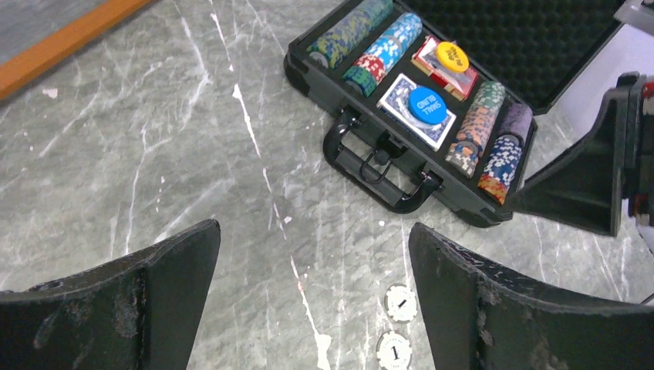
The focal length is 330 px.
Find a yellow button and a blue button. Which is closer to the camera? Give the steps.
Yellow button: pixel (452, 55), depth ≈ 44.2 cm
Blue button: pixel (428, 104), depth ≈ 38.8 cm
Comparison: 38.8 < 44.2
Closer: blue button
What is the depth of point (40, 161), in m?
0.291
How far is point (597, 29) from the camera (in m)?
0.483
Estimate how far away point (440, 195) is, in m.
0.414
